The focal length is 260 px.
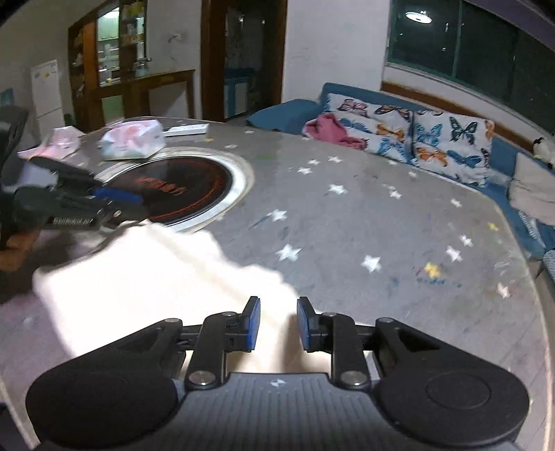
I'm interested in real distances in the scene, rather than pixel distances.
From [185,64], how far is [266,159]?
7.785ft

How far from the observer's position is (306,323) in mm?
102

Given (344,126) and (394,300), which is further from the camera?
(344,126)

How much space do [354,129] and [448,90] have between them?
1161 mm

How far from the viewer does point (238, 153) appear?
0.465 metres

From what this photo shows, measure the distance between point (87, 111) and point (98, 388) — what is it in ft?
14.350

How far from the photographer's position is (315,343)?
0.092 meters

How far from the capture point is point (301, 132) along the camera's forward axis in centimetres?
144.0

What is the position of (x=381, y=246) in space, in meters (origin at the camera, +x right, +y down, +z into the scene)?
(0.119, 0.007, 0.278)

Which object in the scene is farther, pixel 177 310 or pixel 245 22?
pixel 245 22

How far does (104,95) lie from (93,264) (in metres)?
2.636

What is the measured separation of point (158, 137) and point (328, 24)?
177.1cm

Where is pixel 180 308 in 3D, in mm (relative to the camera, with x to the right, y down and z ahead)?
(-67, 48, 167)

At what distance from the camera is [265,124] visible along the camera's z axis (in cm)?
116.8

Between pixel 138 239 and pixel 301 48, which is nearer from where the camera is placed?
pixel 138 239

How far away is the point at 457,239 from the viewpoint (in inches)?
11.72

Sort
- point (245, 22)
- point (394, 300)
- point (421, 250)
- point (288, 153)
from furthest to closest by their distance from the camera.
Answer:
point (245, 22), point (288, 153), point (421, 250), point (394, 300)

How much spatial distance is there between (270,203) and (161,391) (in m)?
0.298

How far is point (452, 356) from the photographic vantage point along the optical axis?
55mm

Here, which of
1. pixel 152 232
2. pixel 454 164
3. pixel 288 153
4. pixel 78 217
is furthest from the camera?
pixel 454 164

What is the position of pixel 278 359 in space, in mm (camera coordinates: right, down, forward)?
(1, 71, 143)

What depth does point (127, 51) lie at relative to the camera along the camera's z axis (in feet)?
7.127

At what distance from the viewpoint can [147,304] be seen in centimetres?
16.8
